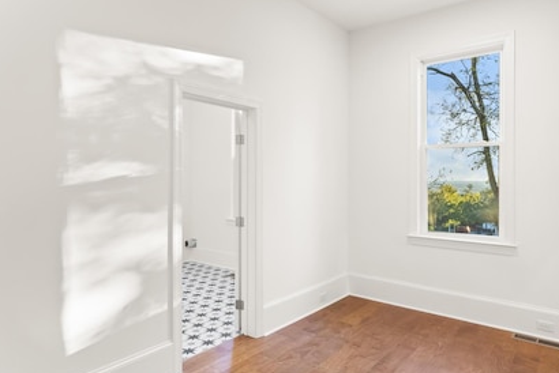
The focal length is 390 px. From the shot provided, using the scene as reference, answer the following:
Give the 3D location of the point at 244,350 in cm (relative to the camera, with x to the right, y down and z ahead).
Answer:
(-28, 137, 333)

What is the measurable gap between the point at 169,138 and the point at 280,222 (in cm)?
147

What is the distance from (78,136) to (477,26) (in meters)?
3.71

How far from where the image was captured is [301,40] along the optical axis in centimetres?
405

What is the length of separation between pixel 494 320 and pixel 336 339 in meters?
1.58

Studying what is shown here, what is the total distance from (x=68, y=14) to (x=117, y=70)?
389 millimetres

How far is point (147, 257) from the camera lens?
2727mm

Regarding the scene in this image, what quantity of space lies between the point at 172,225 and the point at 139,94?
934 mm

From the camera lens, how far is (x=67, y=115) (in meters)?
2.31

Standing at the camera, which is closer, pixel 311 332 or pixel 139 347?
pixel 139 347

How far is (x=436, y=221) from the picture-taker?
168 inches

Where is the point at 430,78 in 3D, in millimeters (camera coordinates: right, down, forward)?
(1682, -1209, 4271)

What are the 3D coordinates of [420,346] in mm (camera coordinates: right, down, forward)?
(1219, 1374, 3349)

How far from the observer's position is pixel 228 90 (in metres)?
3.23

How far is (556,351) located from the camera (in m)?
3.19

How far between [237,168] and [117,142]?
1298 mm

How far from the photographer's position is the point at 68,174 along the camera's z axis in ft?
7.62

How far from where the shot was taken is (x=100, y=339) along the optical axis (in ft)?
8.14

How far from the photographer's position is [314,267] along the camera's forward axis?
4275 millimetres

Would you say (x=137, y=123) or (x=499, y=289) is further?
(x=499, y=289)

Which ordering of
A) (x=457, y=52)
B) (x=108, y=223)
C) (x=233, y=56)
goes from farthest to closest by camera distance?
1. (x=457, y=52)
2. (x=233, y=56)
3. (x=108, y=223)

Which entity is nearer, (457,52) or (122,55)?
(122,55)

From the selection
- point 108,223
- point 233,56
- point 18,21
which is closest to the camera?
point 18,21
